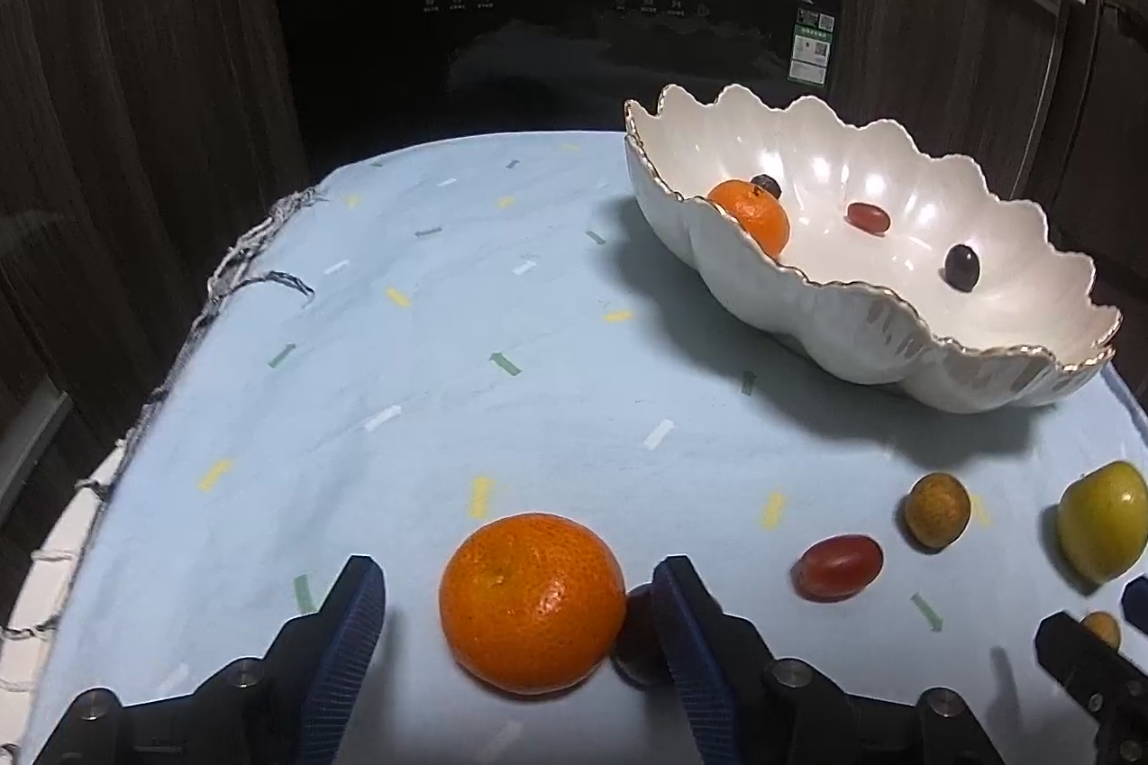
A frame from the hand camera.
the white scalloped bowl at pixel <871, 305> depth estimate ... 13.9 centimeters
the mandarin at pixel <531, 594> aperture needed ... 4.2 centimeters
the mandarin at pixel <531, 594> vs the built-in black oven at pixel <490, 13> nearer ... The mandarin
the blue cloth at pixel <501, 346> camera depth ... 22.2 centimeters
